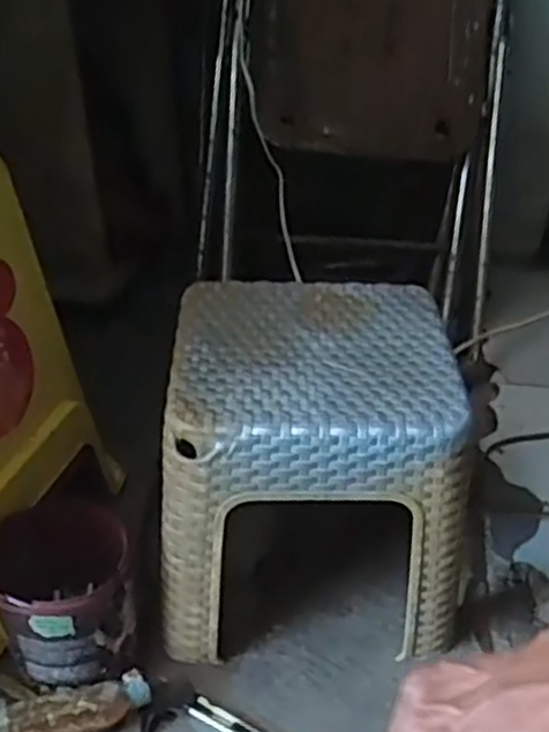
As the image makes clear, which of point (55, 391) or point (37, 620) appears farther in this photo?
point (55, 391)

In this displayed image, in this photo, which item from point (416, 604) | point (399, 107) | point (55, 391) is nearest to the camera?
point (416, 604)

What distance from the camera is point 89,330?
4.148ft

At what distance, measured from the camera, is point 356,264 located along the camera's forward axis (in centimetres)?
145.0

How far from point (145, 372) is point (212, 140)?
0.36m

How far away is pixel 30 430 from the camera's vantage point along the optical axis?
844 mm

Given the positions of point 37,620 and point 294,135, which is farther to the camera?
point 294,135

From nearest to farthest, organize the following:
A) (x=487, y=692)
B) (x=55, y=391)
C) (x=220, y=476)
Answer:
(x=487, y=692) → (x=220, y=476) → (x=55, y=391)

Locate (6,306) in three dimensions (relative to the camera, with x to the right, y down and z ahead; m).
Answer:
(-0.257, -0.054, 0.808)

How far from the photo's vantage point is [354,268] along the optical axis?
1466 millimetres

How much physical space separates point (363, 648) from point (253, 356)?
0.33m

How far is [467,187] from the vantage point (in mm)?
1252

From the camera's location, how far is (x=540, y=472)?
1078 mm

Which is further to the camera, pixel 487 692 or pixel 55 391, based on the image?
pixel 55 391

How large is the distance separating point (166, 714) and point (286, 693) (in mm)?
122

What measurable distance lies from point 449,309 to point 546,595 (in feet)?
1.92

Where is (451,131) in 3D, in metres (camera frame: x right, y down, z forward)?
(0.260, -0.335, 1.222)

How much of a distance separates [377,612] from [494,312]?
0.85 meters

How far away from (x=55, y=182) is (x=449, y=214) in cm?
59.3

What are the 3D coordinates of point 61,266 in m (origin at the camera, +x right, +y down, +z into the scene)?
(-0.314, -0.142, 1.252)

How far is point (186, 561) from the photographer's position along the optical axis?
75.9cm

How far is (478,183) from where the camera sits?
1.25 metres

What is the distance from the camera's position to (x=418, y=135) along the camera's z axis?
123.4cm
